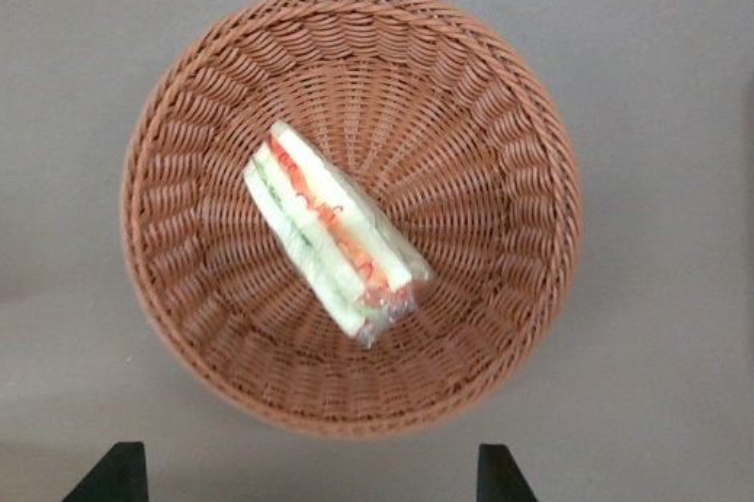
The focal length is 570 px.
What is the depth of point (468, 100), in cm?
37.0
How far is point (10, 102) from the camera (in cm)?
40.0
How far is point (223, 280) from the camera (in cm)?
41.9
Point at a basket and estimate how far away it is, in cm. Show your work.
Pixel: (180, 106)
Endpoints: (257, 2), (444, 417)
Apparent size = √((444 - 257)² + (417 - 2)²) = 455 px
True size ≈ 29.2 cm
Depth = focal length · true size / apparent size = 570 · 29.2 / 455 = 36.6 cm
